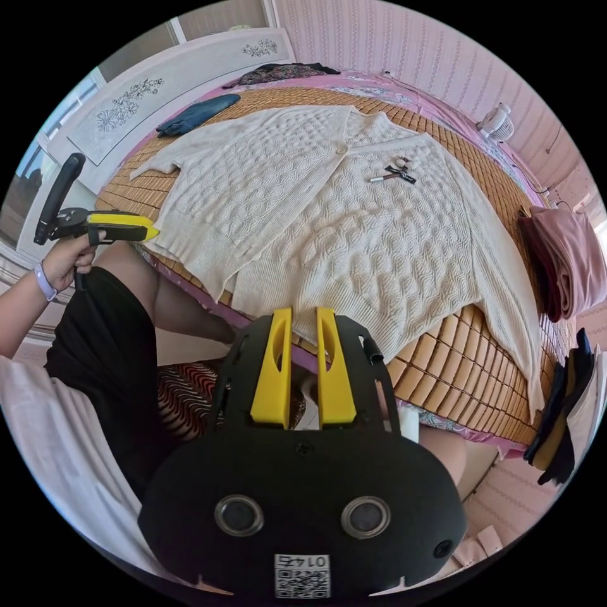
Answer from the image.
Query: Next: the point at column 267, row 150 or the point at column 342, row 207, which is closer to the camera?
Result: the point at column 342, row 207
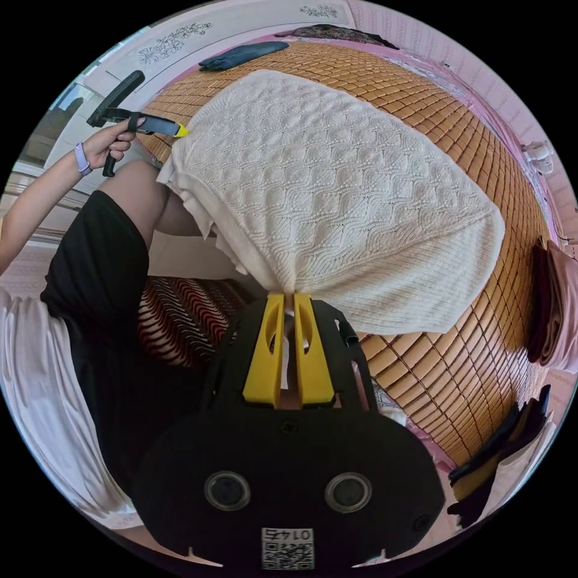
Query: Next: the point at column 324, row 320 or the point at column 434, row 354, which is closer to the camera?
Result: the point at column 324, row 320
